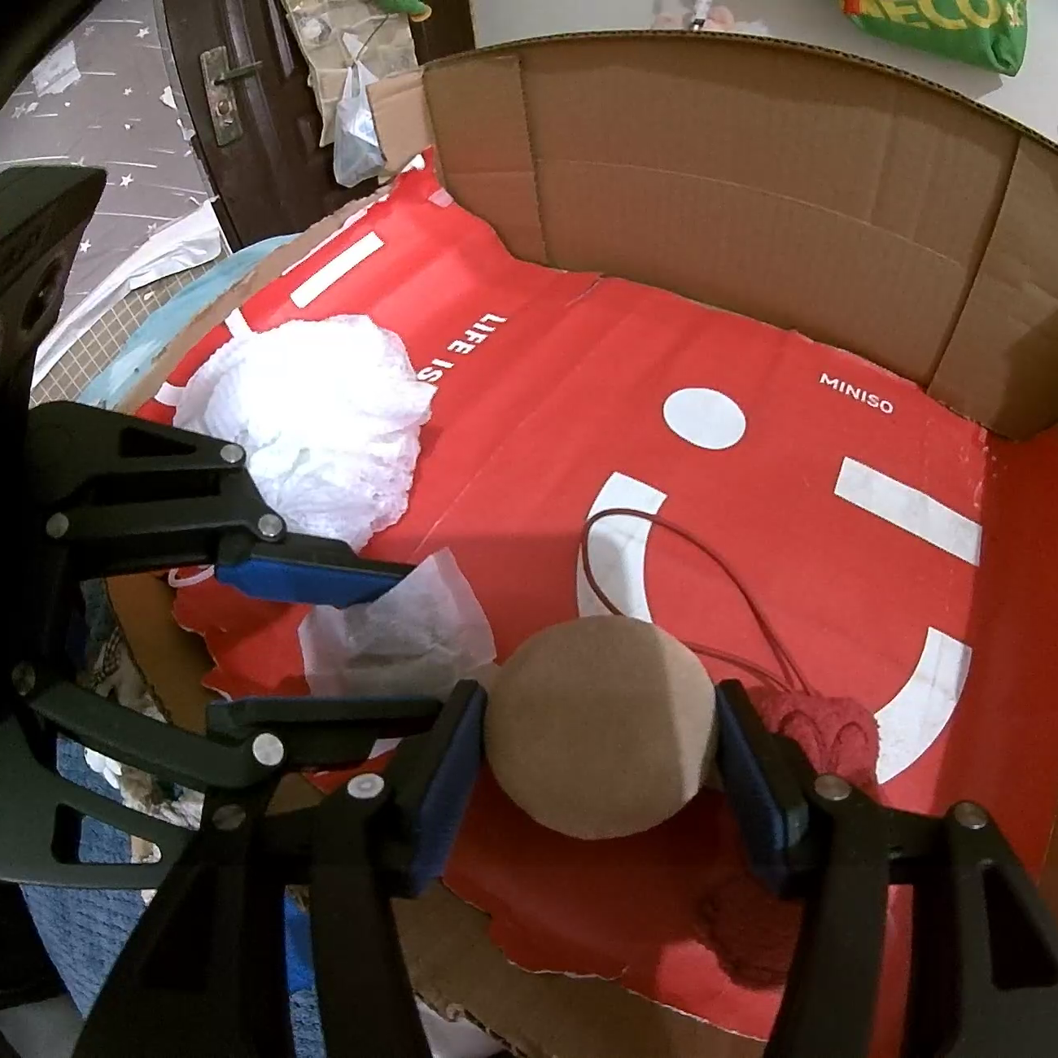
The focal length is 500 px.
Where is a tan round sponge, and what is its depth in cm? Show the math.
Pixel: (601, 714)
Endpoints: (485, 727), (714, 727)
Size in pixels = 714 - 485 = 229 px
Real size ≈ 5.1 cm
Distance = focal length · real size / size in pixels = 500 · 5.1 / 229 = 11.1 cm
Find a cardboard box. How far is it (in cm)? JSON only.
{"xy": [859, 207], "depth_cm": 13.7}
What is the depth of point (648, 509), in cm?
15.9
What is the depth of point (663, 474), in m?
0.166
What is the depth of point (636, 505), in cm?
16.0
